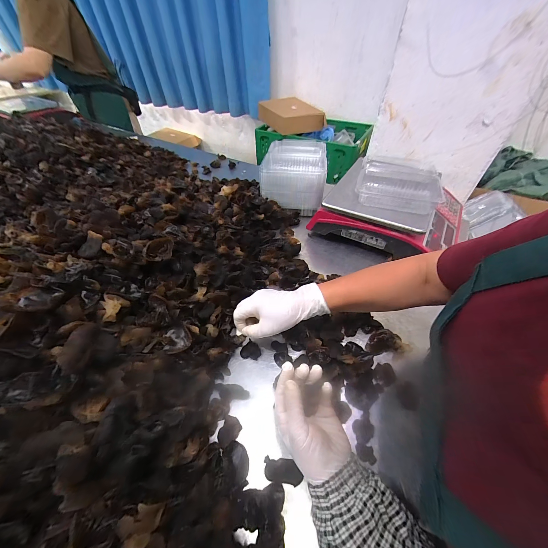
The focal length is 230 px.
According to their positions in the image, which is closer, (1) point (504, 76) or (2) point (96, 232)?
(2) point (96, 232)

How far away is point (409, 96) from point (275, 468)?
48.55 inches

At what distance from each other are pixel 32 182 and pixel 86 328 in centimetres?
60.2

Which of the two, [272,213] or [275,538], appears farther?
[272,213]

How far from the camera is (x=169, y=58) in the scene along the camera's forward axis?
5.528ft

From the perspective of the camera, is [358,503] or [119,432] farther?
[119,432]

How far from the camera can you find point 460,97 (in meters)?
0.852

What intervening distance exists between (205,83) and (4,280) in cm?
220.0

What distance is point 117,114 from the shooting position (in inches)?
53.63

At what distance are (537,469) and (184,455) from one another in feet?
1.021

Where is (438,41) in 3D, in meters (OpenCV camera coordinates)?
(0.564, -0.796, 0.794)

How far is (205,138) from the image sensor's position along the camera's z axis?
7.523ft

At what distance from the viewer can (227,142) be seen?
218.6 centimetres

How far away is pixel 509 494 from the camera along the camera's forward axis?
5.59 inches

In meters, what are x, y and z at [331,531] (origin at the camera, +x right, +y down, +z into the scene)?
(0.053, 0.236, 0.213)

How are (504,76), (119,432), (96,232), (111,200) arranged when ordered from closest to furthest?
(119,432) → (96,232) → (111,200) → (504,76)

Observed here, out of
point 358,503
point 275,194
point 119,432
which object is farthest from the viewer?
point 275,194

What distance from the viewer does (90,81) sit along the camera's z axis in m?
1.217

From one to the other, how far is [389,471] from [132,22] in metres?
2.486

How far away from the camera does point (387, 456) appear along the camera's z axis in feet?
0.983

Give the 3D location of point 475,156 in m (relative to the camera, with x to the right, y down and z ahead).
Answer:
(0.790, -0.459, 0.908)

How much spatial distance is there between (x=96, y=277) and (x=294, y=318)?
0.280 metres

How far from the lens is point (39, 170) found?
63.1cm
